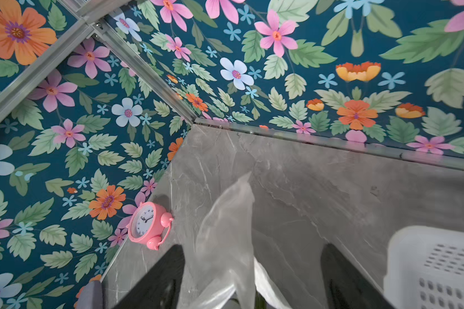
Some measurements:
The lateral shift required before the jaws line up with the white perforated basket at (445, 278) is 0.274 meters right.
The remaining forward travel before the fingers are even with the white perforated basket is 0.097 meters.
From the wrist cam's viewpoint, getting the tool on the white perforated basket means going down.
